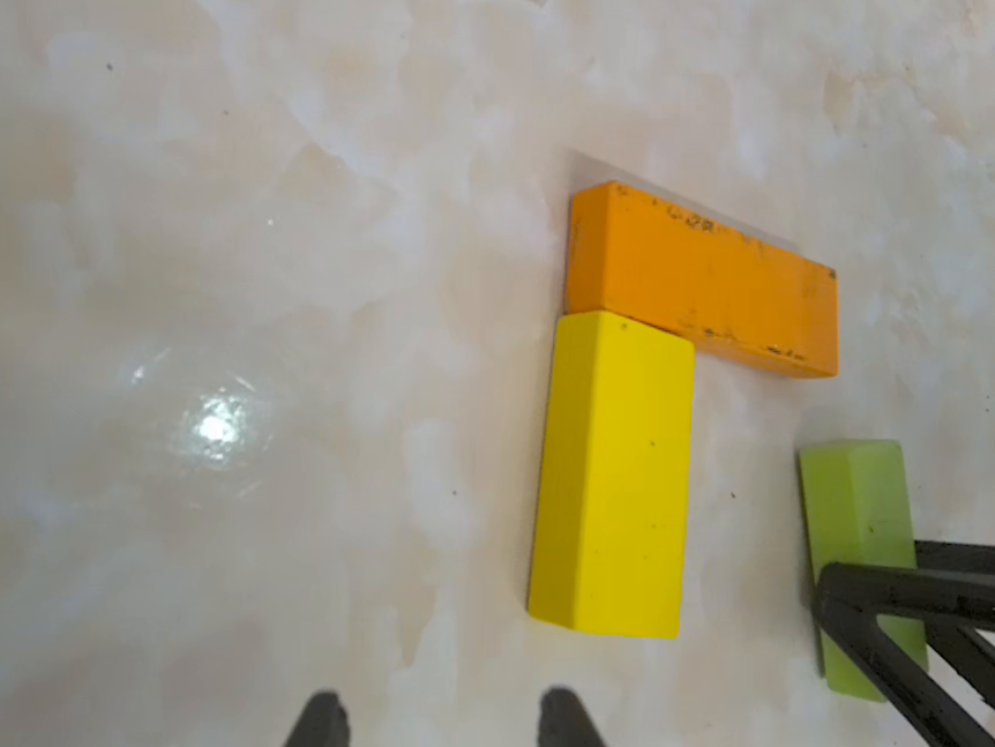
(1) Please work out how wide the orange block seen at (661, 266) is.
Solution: Just about 1.2 inches.
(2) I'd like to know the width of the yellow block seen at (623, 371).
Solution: Best guess: 1.3 inches.
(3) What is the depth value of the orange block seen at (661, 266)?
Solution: Around 6.9 inches.
